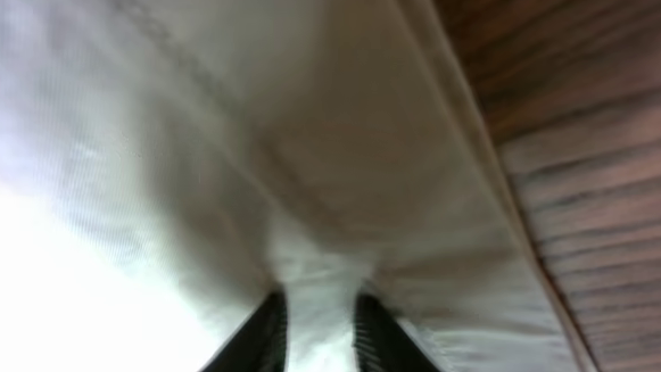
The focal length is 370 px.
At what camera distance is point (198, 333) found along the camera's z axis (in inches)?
4.44

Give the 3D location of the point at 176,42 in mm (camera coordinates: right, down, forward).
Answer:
(-26, -24, 62)

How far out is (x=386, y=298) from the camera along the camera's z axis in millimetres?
93

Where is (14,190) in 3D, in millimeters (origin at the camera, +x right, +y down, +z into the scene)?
(-76, 1, 86)

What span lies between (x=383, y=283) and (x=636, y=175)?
0.054m

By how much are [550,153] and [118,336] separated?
0.133 m

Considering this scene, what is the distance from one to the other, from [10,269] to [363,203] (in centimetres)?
10.6

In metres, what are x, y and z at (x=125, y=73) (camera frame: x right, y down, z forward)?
(-0.037, -0.021, 0.066)

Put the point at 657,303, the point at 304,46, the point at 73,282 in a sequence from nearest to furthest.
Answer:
the point at 304,46 → the point at 657,303 → the point at 73,282

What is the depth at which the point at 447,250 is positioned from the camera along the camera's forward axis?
0.081 metres

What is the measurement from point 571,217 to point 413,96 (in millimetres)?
41

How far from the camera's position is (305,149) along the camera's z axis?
0.070 metres

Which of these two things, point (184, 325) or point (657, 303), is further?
point (184, 325)

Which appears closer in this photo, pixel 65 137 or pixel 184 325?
pixel 65 137

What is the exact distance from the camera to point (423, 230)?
79 mm

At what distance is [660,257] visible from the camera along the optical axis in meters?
0.076

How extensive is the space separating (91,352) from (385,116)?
0.134m

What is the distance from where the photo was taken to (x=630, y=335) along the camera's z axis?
0.295ft

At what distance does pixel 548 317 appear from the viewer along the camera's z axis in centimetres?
9.0

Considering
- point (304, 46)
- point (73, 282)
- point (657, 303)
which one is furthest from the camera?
point (73, 282)

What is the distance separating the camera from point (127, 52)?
0.209 ft

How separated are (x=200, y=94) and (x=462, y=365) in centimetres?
9.9

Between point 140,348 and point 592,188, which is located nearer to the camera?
point 592,188
